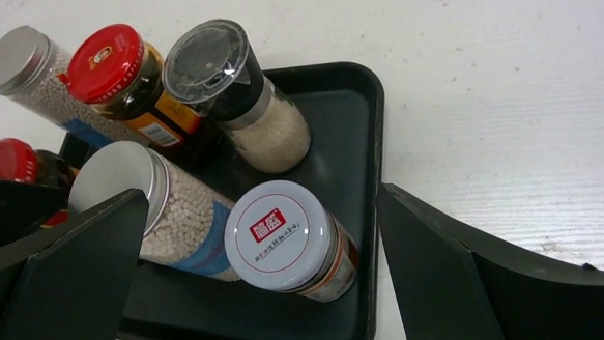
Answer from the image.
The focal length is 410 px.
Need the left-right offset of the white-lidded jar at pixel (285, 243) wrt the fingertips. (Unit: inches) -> 0.4 inches right
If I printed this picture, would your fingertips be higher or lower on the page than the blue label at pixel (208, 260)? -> higher
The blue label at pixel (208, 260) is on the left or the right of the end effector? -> left
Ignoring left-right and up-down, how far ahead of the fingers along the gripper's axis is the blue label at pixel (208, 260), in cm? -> 3.0 centimeters
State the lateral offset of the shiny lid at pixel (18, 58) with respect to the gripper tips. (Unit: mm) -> 190 millimeters left
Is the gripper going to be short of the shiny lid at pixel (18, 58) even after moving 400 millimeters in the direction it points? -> no
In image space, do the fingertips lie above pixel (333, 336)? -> yes
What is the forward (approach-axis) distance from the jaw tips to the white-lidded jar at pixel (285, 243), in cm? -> 2.0 centimeters
